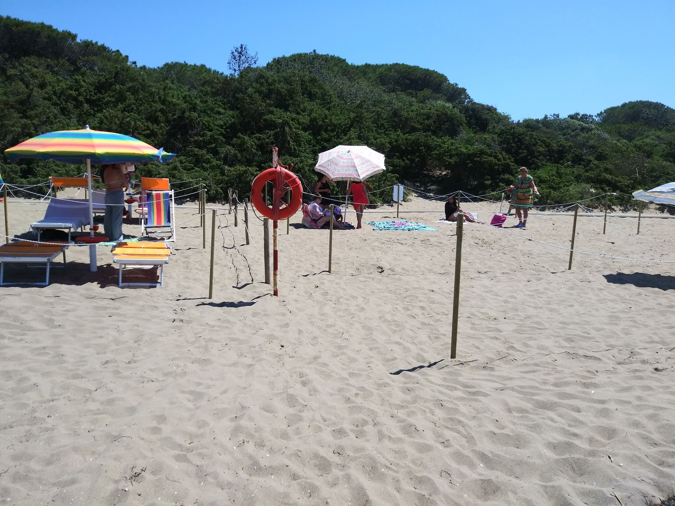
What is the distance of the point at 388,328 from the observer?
5551mm

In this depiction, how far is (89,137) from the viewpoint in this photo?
6.78 meters

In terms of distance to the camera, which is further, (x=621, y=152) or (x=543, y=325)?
(x=621, y=152)

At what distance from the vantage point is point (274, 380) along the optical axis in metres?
4.12

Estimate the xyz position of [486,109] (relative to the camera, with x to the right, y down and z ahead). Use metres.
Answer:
(8.31, -8.00, 28.91)

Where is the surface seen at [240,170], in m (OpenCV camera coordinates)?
(-3.11, -2.64, 16.56)

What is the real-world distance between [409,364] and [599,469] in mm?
1855

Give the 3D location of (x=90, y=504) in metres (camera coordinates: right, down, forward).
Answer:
(-1.28, 1.30, 2.68)

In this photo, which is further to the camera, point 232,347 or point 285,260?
point 285,260

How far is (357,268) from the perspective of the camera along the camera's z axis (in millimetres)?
8203

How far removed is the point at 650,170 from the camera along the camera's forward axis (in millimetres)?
20453

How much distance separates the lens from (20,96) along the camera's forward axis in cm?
1822

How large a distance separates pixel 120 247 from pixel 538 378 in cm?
544

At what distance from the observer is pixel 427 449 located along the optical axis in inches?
126

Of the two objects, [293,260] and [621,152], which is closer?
[293,260]

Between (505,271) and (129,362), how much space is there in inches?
236

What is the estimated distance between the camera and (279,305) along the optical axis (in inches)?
237

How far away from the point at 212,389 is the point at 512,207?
43.5ft

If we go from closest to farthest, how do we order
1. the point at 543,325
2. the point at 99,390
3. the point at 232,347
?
the point at 99,390, the point at 232,347, the point at 543,325

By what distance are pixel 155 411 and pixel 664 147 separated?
27.0 metres

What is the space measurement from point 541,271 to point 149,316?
5938 mm

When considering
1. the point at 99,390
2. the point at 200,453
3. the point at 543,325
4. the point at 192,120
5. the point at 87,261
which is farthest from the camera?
the point at 192,120

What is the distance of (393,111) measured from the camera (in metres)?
24.4
